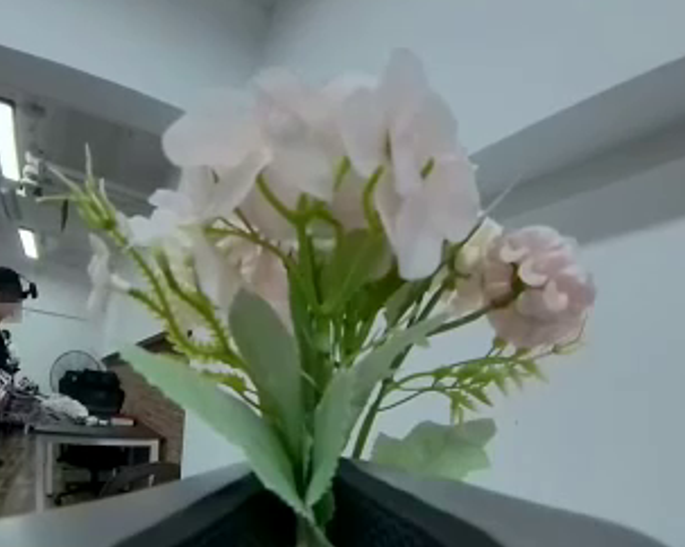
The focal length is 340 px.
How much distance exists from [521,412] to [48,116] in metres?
3.48

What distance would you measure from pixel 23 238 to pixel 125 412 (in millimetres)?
3154

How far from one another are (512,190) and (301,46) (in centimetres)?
106.0

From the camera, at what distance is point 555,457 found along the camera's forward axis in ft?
1.57

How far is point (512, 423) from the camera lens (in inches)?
21.55

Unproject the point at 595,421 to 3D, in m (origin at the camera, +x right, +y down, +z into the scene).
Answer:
(0.405, 0.226, 0.451)

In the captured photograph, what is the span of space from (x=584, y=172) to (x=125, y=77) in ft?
4.83

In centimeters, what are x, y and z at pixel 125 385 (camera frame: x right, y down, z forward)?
(-226.3, 116.9, 303.3)

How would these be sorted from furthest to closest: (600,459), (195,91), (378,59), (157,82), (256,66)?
(256,66), (195,91), (157,82), (378,59), (600,459)

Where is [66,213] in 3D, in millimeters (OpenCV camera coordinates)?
(-3232, -754, 3264)

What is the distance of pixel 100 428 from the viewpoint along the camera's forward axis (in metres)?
1.85

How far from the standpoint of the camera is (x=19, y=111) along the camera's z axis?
1877 millimetres

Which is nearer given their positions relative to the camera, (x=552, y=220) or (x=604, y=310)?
(x=604, y=310)

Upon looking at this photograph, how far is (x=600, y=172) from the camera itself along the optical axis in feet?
1.74

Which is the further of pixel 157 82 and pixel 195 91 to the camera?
pixel 195 91

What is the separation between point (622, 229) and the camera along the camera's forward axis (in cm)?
48.9

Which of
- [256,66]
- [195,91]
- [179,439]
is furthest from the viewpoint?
[179,439]

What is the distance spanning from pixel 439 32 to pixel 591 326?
2.230 ft

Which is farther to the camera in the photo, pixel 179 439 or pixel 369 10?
pixel 179 439

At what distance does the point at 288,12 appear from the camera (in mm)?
1474

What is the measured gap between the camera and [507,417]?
55.7 centimetres

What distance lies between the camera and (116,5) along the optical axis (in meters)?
1.08

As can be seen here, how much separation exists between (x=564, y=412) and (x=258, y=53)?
191.7cm
